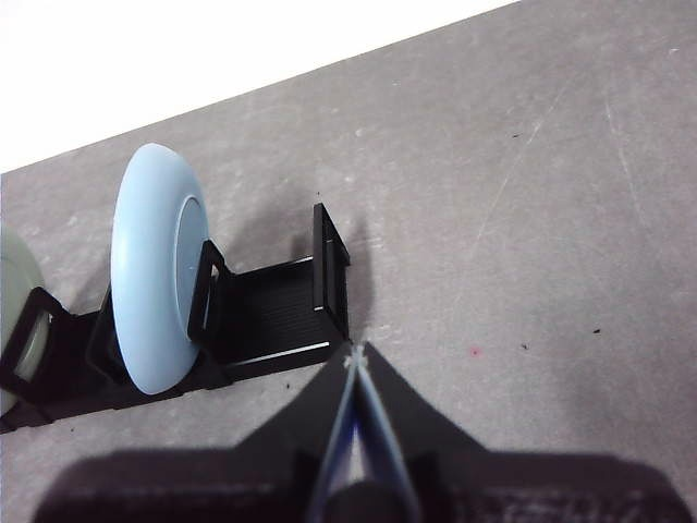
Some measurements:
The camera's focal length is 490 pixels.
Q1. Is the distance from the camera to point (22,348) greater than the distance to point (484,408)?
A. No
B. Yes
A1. B

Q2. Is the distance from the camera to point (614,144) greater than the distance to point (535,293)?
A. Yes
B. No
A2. A

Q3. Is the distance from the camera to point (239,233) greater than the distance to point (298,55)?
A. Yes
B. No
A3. B

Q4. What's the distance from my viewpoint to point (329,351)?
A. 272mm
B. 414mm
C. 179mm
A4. B

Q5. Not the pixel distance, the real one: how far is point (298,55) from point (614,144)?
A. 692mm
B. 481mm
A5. B

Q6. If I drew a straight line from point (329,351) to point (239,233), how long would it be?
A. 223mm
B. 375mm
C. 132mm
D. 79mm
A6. A

